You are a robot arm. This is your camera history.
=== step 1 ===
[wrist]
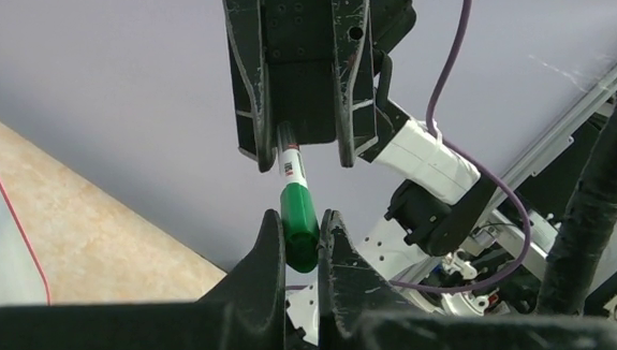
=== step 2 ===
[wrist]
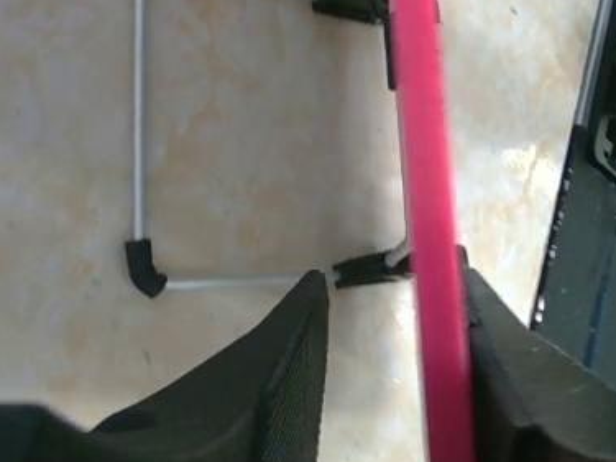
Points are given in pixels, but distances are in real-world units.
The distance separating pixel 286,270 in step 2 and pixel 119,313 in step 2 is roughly 8.4 centimeters.
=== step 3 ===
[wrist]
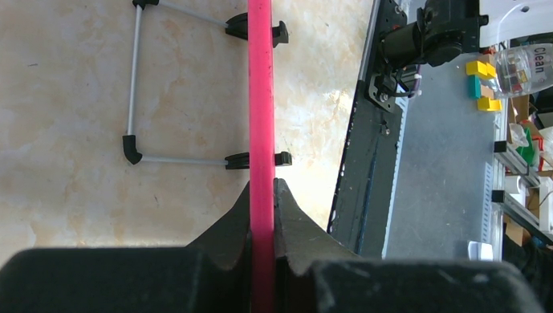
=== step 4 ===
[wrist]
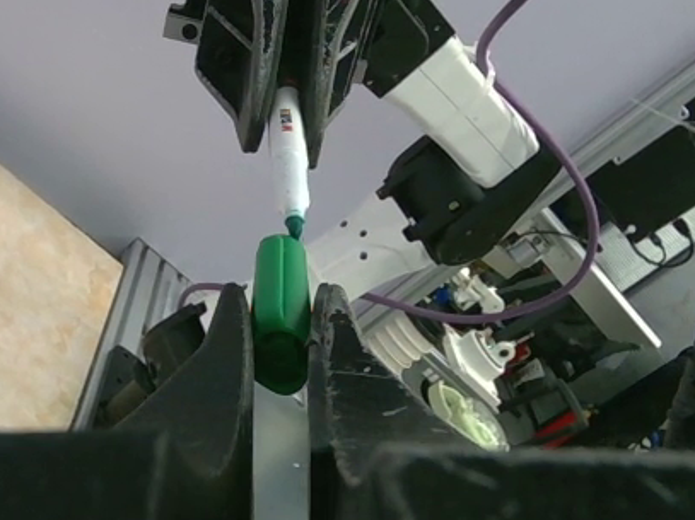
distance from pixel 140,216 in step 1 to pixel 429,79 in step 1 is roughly 58.6 centimeters
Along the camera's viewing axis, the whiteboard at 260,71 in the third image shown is 9.4 centimeters out.
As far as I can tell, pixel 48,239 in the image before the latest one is 25.5 centimeters from the camera.
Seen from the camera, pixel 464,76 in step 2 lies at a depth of 44.1 centimeters.
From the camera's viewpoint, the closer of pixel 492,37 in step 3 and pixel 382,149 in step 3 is pixel 492,37 in step 3.
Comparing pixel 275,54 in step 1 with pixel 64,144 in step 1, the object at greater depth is pixel 64,144 in step 1.
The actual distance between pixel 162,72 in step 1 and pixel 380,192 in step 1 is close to 47.0 centimeters.
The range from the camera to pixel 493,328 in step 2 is 11.0 centimeters.
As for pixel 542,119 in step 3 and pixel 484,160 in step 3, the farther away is pixel 542,119 in step 3.
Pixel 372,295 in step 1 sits 8.4 centimeters from the camera.
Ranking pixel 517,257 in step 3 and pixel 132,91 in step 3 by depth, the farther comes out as pixel 517,257 in step 3.
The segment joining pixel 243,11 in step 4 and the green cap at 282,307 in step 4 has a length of 15.8 centimeters.
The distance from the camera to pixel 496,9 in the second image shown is 46.4 centimeters.
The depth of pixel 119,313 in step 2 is 30.7 centimeters.
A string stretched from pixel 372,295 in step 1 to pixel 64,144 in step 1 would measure 91.4 centimeters.
